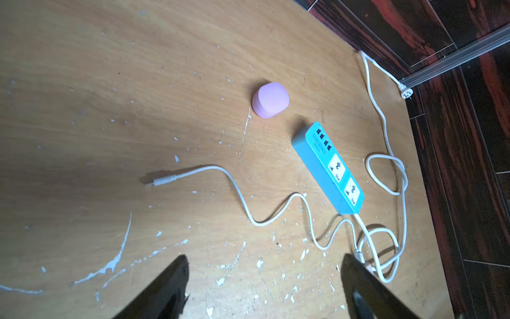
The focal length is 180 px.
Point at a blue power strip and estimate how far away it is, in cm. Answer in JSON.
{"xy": [312, 144], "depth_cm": 27.3}
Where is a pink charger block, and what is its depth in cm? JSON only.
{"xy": [270, 102], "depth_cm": 25.1}
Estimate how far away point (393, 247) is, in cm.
39.9
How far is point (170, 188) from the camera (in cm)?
18.3
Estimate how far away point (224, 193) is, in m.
0.213
